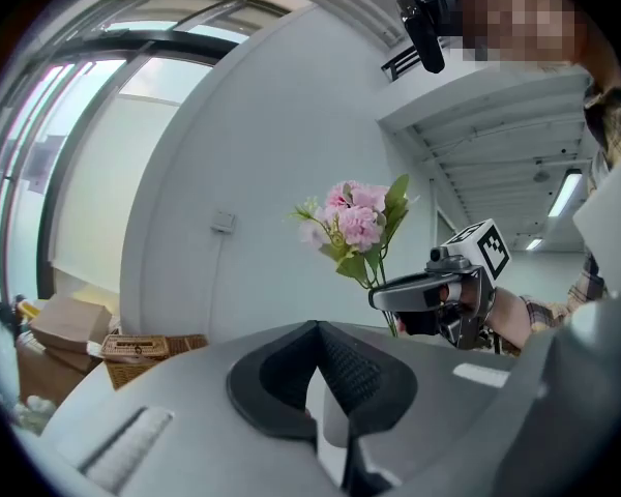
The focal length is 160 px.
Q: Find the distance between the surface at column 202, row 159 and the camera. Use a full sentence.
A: The depth of the surface at column 202, row 159 is 0.509 m.
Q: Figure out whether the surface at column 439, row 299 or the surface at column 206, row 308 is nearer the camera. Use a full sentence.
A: Measured from the camera, the closer of the surface at column 206, row 308 and the surface at column 439, row 299 is the surface at column 439, row 299.
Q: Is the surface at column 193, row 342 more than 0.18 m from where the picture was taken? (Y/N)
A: Y
